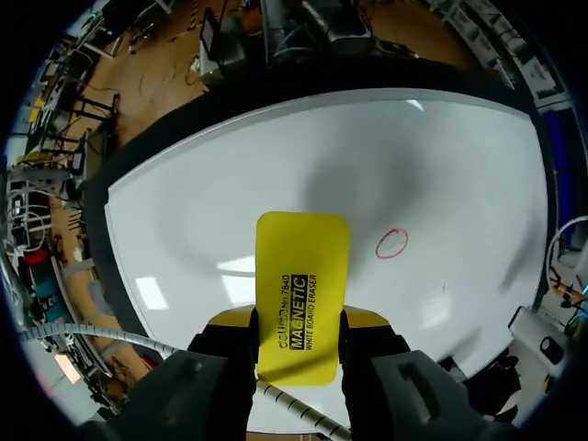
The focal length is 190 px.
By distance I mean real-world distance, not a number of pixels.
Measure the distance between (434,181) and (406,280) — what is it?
11.2 cm

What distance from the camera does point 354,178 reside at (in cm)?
17.3

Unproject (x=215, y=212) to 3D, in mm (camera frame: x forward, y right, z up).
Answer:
(183, -84, 12)

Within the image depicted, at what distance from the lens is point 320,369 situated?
85 millimetres

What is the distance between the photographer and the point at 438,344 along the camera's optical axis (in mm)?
194

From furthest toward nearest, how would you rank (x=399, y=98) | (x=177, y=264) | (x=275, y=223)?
1. (x=177, y=264)
2. (x=399, y=98)
3. (x=275, y=223)

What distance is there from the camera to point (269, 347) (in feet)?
0.284

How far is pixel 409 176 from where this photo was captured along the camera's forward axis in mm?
169

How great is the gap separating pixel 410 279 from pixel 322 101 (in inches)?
8.25

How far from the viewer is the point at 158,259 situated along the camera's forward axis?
195 mm

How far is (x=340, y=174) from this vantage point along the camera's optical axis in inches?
6.81

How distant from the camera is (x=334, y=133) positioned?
16.8 centimetres

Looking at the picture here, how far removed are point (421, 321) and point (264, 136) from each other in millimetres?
283

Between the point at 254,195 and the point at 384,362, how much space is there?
0.166 meters

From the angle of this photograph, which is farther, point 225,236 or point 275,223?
point 225,236

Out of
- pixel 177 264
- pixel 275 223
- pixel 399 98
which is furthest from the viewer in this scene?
pixel 177 264

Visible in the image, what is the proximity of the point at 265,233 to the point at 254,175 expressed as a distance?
0.339 ft

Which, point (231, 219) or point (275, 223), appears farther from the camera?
point (231, 219)

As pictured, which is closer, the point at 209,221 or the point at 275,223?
the point at 275,223

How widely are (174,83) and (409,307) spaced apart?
5.055ft

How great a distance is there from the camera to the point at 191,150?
6.95 inches

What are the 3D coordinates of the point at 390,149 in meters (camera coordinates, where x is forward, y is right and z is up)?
(0.167, 0.092, 0.075)

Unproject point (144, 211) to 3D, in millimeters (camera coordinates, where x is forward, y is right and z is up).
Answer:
(188, -195, 16)
